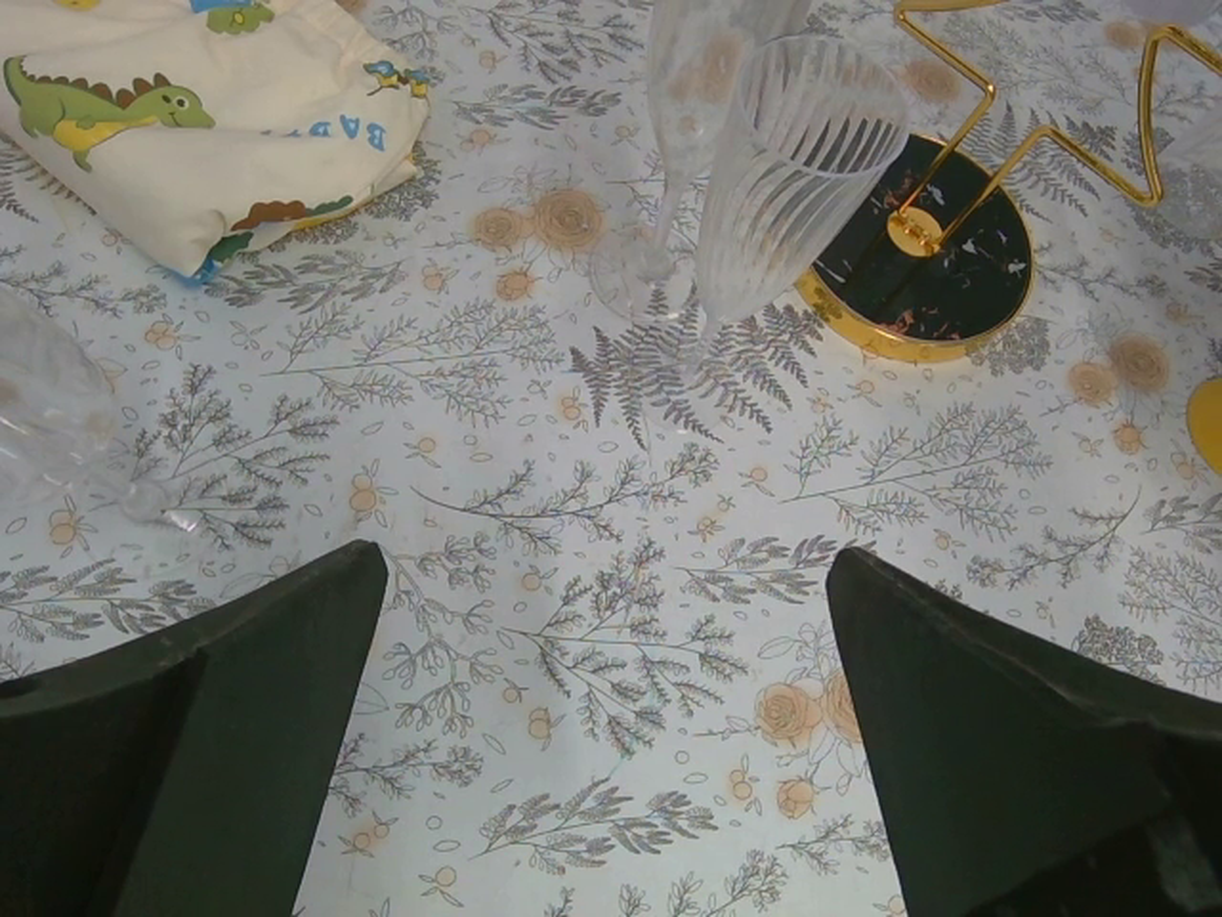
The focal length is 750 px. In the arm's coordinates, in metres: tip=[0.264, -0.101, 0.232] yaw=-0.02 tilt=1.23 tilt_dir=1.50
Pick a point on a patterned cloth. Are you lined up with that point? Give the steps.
Patterned cloth: pixel (604, 725)
Going straight down, the gripper lands at: (539, 666)
Offset right in the picture ≈ 0.032 m
Offset up in the picture ≈ -0.026 m
Picture right, in the arm's axes = (cos(yaw), sin(yaw)) = (cos(-0.02), sin(-0.02)) = (1.000, -0.020)
Picture up, in the arm's axes = (-sin(yaw), cos(yaw)) = (0.020, 1.000)
Move = offset right × picture right + offset up × picture up = 0.032 × (1.000, -0.020) + (-0.026) × (0.020, 1.000) = (0.031, -0.027) m
New position = tip + move = (0.264, -0.101) + (0.031, -0.027) = (0.295, -0.128) m
Distance to move = √(0.031² + (-0.027)²) = 0.041 m
Lined up (within 0.02 m)? 0.041 ≥ 0.02, so no
